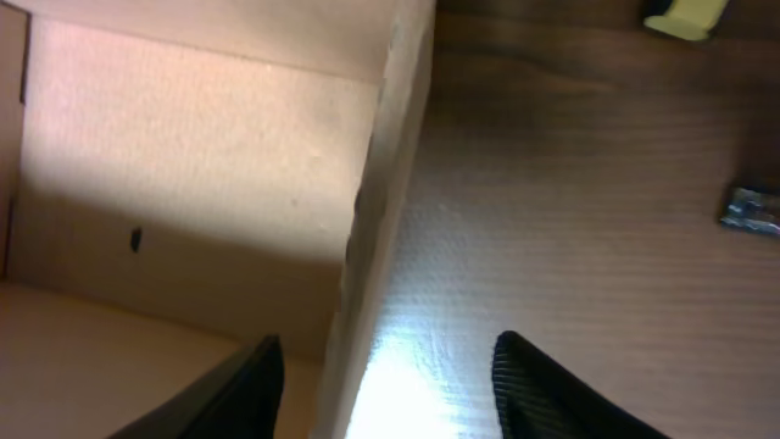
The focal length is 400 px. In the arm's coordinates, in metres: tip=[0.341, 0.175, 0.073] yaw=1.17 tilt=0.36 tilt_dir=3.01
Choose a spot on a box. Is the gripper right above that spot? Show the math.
Box: at (207, 116)
Where the gripper would land: (405, 281)
Error right in the image ≈ -0.089 m
Error up in the image ≈ 0.074 m
Image right, in the arm's axes = (cos(yaw), sin(yaw)) = (cos(1.17), sin(1.17)) = (0.390, 0.921)
Image up, in the arm's axes = (-sin(yaw), cos(yaw)) = (-0.921, 0.390)
Move = error right × image right + error up × image up = -0.089 × (0.390, 0.921) + 0.074 × (-0.921, 0.390) = (-0.103, -0.053) m
Goal = tip + move = (0.341, 0.175) + (-0.103, -0.053) = (0.238, 0.122) m
Length of the move = √((-0.103)² + (-0.053)²) = 0.116 m
Lined up (within 0.02 m)? 0.116 ≥ 0.02, so no
